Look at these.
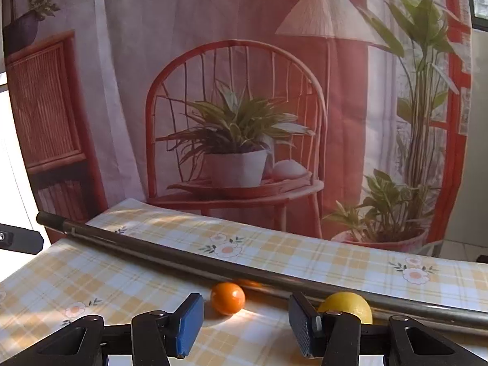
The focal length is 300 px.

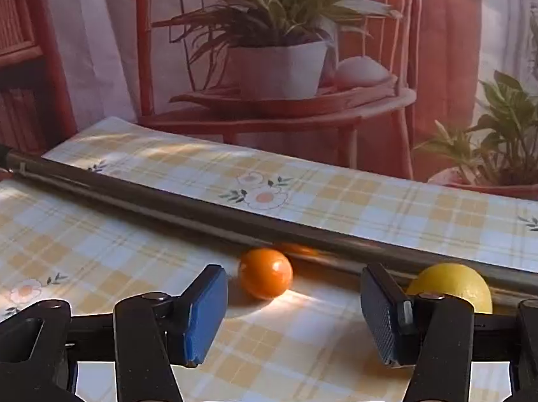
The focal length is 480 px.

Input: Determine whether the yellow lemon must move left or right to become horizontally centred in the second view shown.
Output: left
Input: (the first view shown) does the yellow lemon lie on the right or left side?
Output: right
